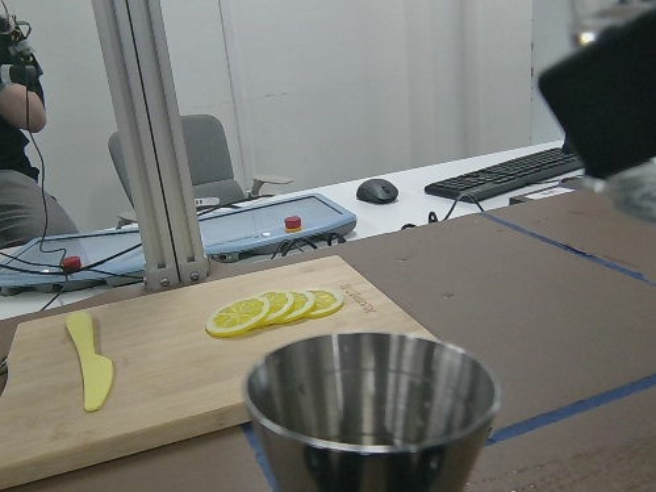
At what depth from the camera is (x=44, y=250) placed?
42.88 inches

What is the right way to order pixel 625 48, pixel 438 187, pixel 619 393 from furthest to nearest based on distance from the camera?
1. pixel 438 187
2. pixel 619 393
3. pixel 625 48

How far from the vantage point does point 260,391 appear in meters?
0.125

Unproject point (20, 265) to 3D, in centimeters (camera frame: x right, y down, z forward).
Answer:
(-52.6, 3.3, 103.5)

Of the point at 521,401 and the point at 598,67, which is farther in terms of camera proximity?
the point at 521,401

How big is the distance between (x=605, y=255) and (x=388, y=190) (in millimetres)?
687

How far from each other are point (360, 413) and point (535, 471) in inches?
9.92

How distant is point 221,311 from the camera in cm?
54.4

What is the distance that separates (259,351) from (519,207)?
48.7 cm

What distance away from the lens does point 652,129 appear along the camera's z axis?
0.336 feet

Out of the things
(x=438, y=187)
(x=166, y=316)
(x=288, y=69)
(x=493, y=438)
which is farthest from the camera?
(x=288, y=69)

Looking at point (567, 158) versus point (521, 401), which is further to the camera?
point (567, 158)

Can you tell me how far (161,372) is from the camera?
18.14 inches

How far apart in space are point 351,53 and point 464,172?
1443 millimetres

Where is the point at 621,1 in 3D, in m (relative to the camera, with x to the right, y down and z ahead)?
(0.051, -0.042, 0.108)

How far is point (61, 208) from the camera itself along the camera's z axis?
1.413 m

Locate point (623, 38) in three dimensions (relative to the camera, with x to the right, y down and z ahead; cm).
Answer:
(4.7, -3.3, 9.9)

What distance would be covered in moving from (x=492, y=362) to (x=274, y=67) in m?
2.310

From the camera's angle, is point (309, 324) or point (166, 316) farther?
point (166, 316)

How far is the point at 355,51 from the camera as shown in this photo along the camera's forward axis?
271.1cm

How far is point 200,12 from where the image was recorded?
241.7 centimetres

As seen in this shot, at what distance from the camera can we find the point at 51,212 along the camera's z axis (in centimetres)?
137.7

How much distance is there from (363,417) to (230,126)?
253.6cm
